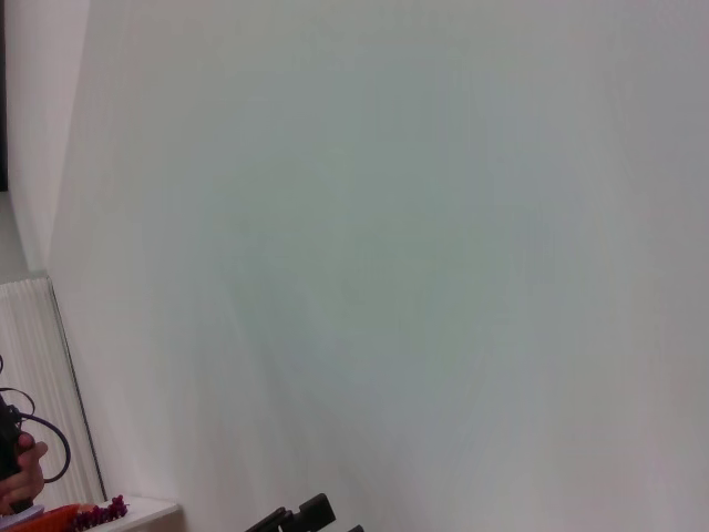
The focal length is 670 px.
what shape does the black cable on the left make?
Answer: it bends around in a curved loop.
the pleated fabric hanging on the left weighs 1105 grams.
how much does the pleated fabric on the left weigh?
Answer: it weighs 1105 grams.
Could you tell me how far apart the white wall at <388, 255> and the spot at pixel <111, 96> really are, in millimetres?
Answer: 784
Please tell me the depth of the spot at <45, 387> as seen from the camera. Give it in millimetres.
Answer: 2166
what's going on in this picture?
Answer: it's mostly a big plain pale wall, with a hand holding something black, a white curtain and some orange and purple things at the lower left, and black gripper parts at the bottom.
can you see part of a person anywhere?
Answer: yes, at the lower left
